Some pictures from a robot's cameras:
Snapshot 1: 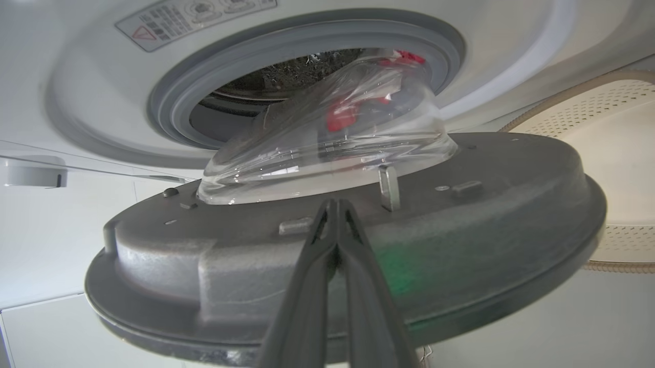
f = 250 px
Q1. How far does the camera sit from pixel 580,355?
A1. ~39.0 centimetres.

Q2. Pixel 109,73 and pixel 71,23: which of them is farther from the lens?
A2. Pixel 109,73.

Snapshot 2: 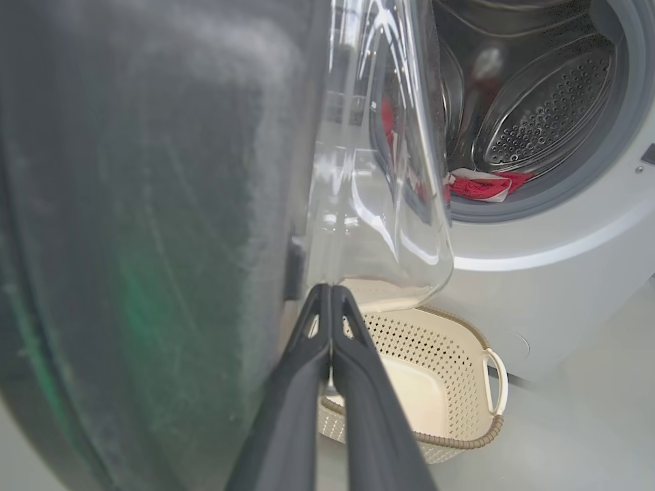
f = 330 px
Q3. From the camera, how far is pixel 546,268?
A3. ~41.5 centimetres.

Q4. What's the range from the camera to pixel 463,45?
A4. ~60.4 centimetres.

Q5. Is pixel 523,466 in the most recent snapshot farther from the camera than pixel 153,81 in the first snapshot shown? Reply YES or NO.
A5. YES.

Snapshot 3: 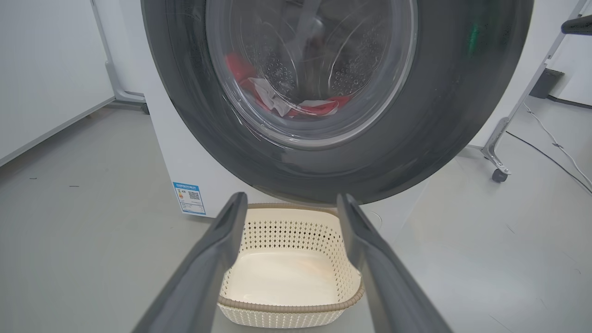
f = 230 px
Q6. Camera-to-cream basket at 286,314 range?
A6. ~31.3 centimetres.

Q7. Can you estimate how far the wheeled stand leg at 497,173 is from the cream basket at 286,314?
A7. ~97.5 centimetres.

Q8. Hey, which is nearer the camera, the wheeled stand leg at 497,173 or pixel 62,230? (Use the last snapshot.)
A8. Pixel 62,230.

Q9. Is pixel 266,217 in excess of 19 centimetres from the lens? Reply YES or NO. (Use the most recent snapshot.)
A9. YES.

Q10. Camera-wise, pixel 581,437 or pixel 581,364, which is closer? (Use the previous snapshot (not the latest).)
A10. Pixel 581,437.

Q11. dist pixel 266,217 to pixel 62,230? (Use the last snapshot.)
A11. ~44.4 centimetres.

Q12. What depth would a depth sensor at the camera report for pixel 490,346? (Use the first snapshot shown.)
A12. ~60.8 centimetres.

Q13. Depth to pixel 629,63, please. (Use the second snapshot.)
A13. ~29.1 centimetres.

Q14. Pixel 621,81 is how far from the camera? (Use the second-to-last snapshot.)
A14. ~30.1 centimetres.

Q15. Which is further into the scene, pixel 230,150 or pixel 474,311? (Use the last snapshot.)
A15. Pixel 474,311.

